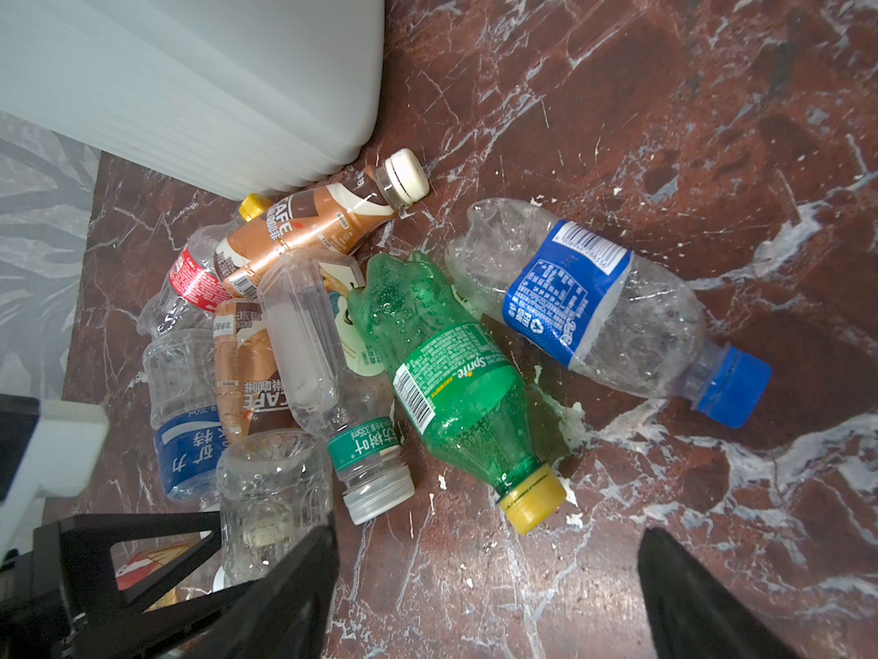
When the blue cap at x=729, y=401 and the blue-capped bottle at x=608, y=312 are compared by distance to the camera, the closer is the blue cap.
Measured end to end, the green bottle at x=458, y=383 is approximately 15.2 cm.
From the image, the width of the blue label at x=560, y=286 is estimated at 3.8 cm.
Comparing the blue-capped bottle at x=608, y=312 and the yellow cap at x=535, y=500, the one that measures more along its longest axis is the blue-capped bottle.
For the blue-capped bottle at x=608, y=312, the width is 6.2 cm.
The real width of the green bottle at x=458, y=383 is roughly 5.5 cm.
